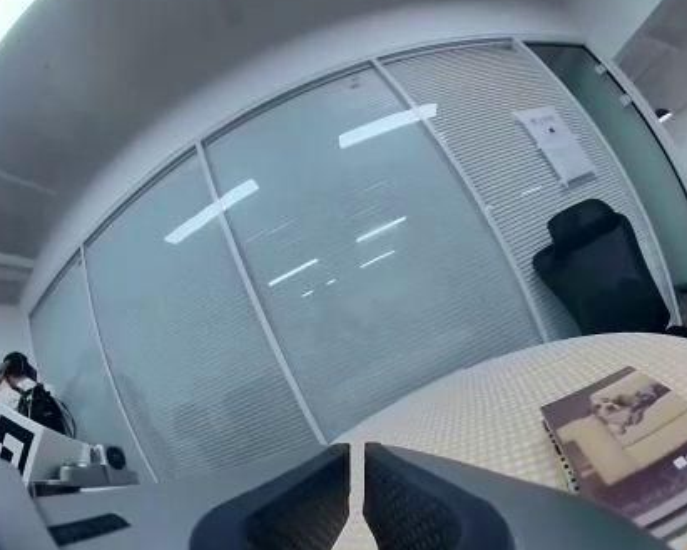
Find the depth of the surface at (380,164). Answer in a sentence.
The camera is separated from the surface at (380,164) by 117.2 centimetres.
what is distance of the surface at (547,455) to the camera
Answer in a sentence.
The surface at (547,455) lies at roughly 24.9 centimetres from the camera.
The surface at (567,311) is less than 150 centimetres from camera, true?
Yes.
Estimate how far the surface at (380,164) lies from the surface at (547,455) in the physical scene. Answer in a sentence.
The surface at (547,455) and the surface at (380,164) are 121.6 centimetres apart.
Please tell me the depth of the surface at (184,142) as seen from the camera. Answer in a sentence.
The depth of the surface at (184,142) is 134.8 centimetres.
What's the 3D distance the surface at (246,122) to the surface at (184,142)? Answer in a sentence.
The surface at (246,122) and the surface at (184,142) are 40.3 centimetres apart.
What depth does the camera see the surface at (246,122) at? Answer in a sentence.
The surface at (246,122) lies at roughly 132.3 centimetres from the camera.
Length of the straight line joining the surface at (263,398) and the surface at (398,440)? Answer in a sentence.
The surface at (263,398) and the surface at (398,440) sit about 70.0 centimetres from each other.
